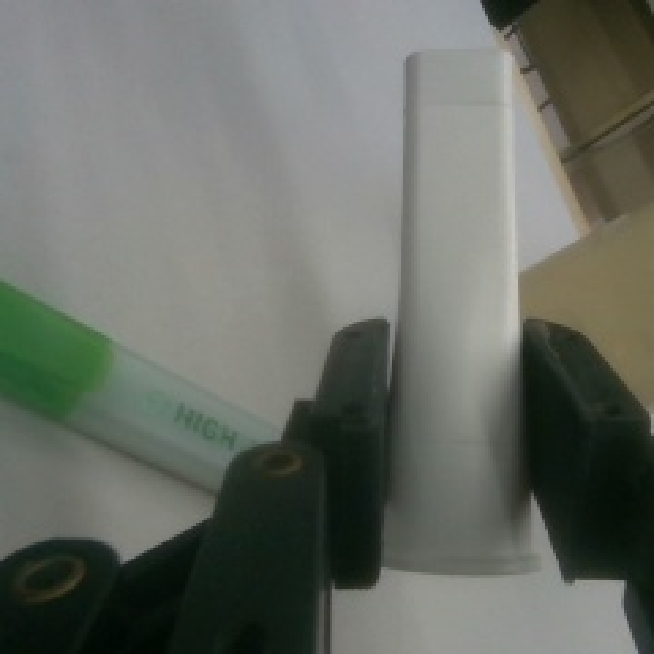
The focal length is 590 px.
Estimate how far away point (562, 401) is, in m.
0.069
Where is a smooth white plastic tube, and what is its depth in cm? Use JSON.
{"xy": [456, 532], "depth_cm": 7.4}
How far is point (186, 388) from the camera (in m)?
0.167
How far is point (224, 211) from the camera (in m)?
0.223
